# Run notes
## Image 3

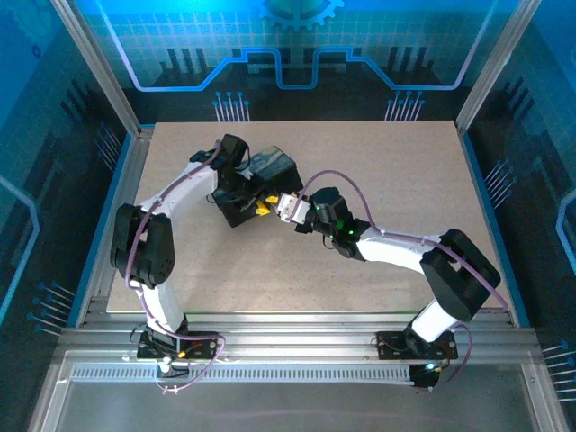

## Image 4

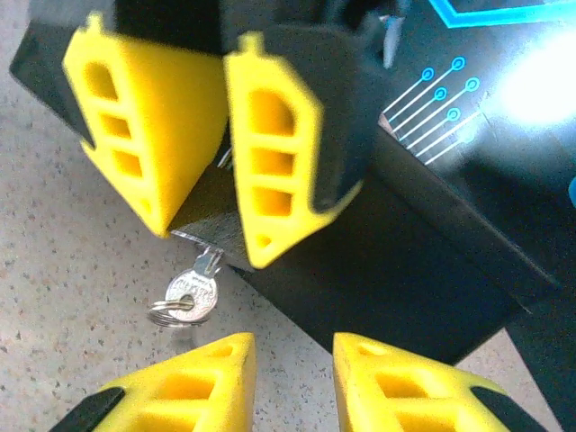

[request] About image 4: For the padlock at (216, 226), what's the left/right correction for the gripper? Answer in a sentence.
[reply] The left/right gap between the gripper fingers and the padlock at (216, 226) measures 2.4 cm left.
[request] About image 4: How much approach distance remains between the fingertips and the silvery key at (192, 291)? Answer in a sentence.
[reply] In the gripper's forward direction, the gap from the tips to the silvery key at (192, 291) measures 2.1 cm.
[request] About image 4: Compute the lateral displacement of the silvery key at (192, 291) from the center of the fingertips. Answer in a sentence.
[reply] The lateral shift required before the jaws line up with the silvery key at (192, 291) is 3.2 cm left.
